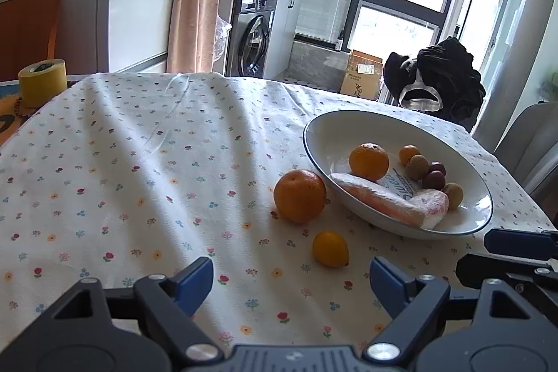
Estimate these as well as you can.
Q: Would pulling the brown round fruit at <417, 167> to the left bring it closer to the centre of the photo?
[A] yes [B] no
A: [A] yes
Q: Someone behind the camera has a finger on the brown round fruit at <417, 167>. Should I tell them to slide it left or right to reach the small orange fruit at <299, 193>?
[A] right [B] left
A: [B] left
